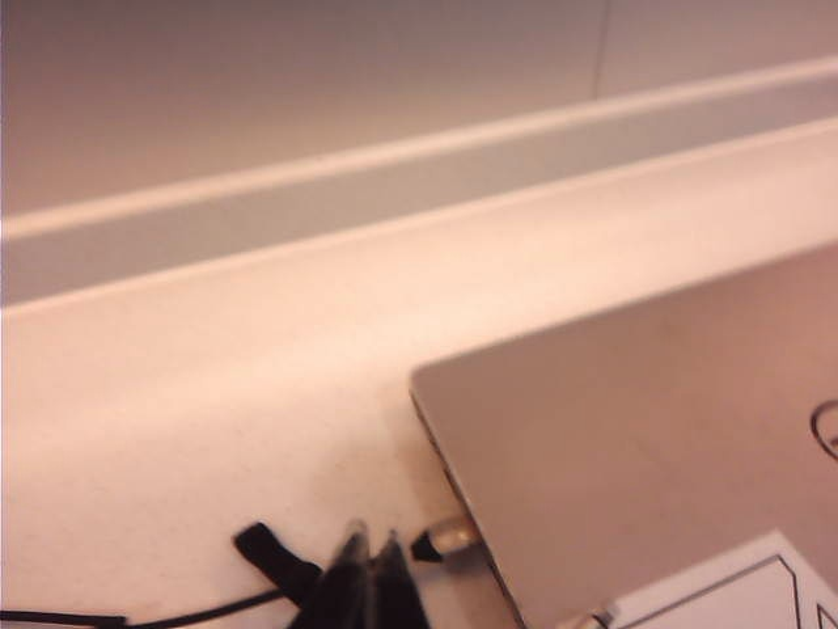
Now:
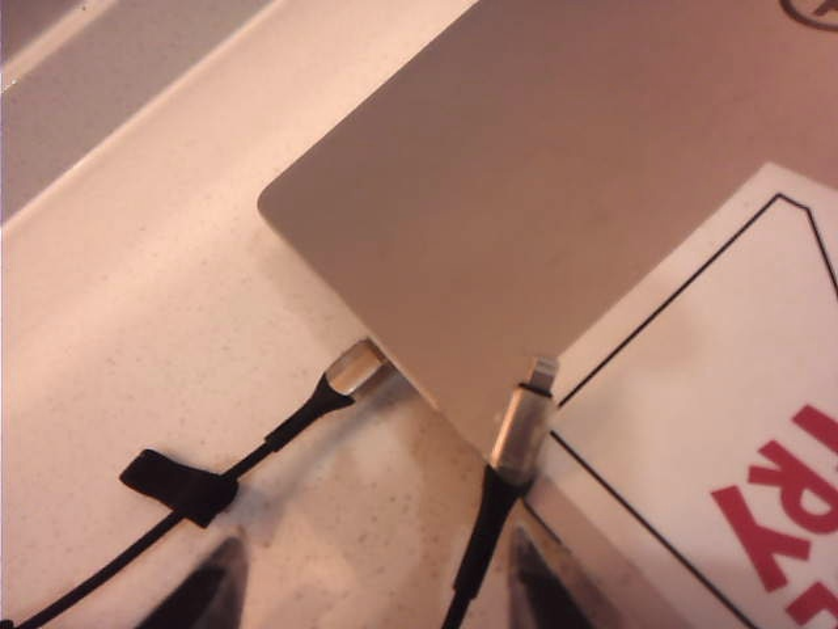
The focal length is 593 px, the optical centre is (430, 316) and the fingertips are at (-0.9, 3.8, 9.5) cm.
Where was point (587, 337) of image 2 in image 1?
[636, 596]
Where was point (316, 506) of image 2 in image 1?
out of view
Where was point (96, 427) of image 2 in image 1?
[212, 481]
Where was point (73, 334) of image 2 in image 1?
[211, 396]
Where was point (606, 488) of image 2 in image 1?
out of view
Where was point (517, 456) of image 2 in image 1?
out of view
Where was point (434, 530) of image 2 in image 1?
out of view
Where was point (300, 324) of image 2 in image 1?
[403, 475]
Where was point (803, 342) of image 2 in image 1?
out of view
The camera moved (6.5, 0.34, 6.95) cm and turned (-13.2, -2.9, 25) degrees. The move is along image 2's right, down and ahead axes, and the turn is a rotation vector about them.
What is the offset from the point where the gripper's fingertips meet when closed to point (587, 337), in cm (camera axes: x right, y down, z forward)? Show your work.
Match in image 1: (636, 596)
Lens distortion: small
Without the rotation = (636, 596) rotated by (13.2, 2.9, -25) degrees = (724, 339)
Shift in x = 724 - 587 = 137 px
Pixels from centre = 724 - 430 = 294 px
Depth = (focal length × move right - pixels from centre × move ahead) / shift = (593 × 6.5 - 294 × 6.95) / 137 = (3854.5 - 2043.3) / 137 = 1811.2 / 137 = 13.2 cm
Right of the camera = (x - centre x) × depth / focal length = (587 - 430) × 13.2 / 593 = 3.5 cm
Down from the camera = (y - centre y) × depth / focal length = (337 - 316) × 13.2 / 593 = 0.5 cm
From the fingertips = (right, down, depth) - fingertips = (3.5, 0.5, 13.2) - (-0.9, 3.8, 9.5) = (4.4, -3.3, 3.7) cm
If I closed now, would that point be between the fingertips? no
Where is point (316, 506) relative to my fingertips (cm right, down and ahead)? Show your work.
Match in image 1: out of view, so can't triangulate
Depth by eye ≈ 16.7 cm
Right of the camera = (x - centre x) × depth / focal length = (316 - 430) × 16.7 / 593 = -3.2 cm
Down from the camera = (y - centre y) × depth / focal length = (506 - 316) × 16.7 / 593 = 5.4 cm
From the fingertips = (right, down, depth) - fingertips = (-3.2, 5.4, 16.7) - (-0.9, 3.8, 9.5) = (-2.3, 1.6, 7.2) cm
If I closed now, would that point be between the fingertips? no
